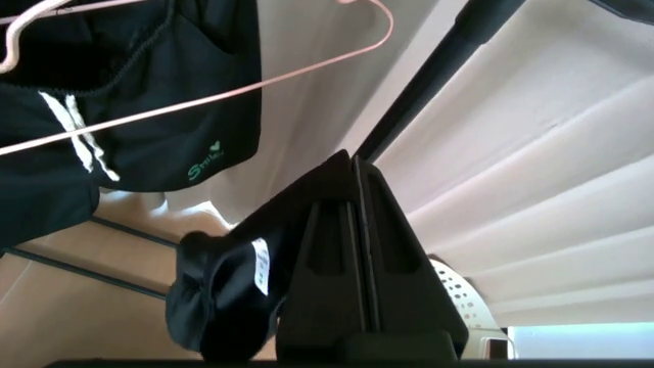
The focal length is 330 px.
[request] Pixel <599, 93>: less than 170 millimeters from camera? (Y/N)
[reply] N
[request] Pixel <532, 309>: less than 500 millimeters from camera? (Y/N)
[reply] N
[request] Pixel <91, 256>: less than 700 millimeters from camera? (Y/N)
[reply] N
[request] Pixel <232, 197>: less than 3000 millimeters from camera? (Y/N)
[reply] Y
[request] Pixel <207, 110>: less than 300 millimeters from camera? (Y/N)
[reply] N
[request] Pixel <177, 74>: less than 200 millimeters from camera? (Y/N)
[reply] N
